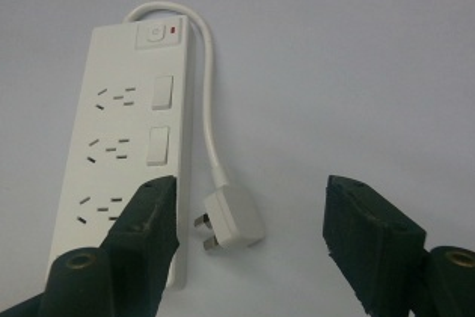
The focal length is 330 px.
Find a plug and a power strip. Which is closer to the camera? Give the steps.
Plug: pixel (231, 216), depth: about 18.9 cm
Power strip: pixel (130, 144), depth: about 23.1 cm
Compare the depths: 18.9 < 23.1
Closer to the camera: plug
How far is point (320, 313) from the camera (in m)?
0.195
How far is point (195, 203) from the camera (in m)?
0.232
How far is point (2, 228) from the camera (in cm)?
25.5
